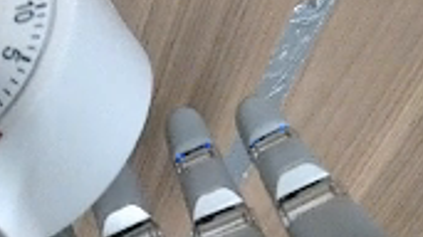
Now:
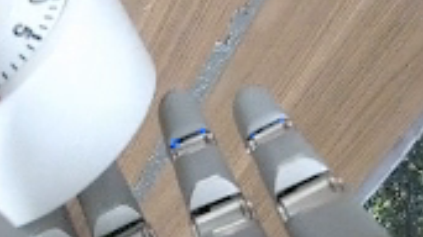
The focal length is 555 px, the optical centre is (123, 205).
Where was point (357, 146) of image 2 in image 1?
out of view
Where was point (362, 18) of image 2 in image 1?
out of view
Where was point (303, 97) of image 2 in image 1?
out of view
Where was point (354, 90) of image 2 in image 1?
out of view
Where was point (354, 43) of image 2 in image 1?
out of view
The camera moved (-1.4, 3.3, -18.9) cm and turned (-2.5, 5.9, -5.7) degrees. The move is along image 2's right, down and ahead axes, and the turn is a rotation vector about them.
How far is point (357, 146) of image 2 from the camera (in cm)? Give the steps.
Match in image 1: out of view, so can't triangulate
Depth ≈ 57.4 cm
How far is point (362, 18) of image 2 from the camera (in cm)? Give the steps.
Match in image 1: out of view, so can't triangulate
Depth ≈ 46.4 cm
